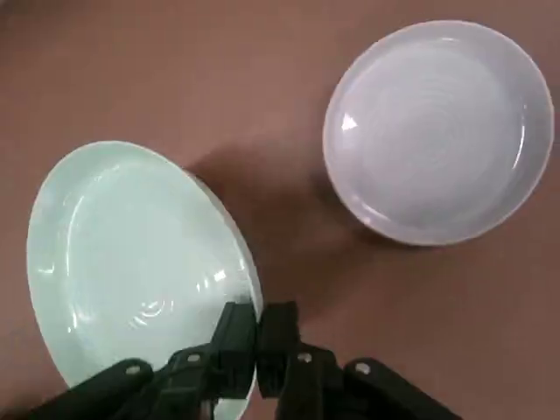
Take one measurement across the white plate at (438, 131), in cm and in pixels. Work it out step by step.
True size: about 18.5 cm
Opposite edges: (438, 22), (438, 243)
Apparent size = 243 - 22 = 221 px
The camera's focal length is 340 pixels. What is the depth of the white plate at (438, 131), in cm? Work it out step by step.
Distance from the camera = focal length * true size / apparent size = 340 * 18.5 / 221 = 28.5 cm
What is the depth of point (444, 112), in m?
0.294
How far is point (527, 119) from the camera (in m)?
0.283
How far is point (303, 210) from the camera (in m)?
0.324
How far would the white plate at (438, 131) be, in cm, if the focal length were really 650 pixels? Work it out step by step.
Distance from the camera = focal length * true size / apparent size = 650 * 18.5 / 221 = 54.4 cm
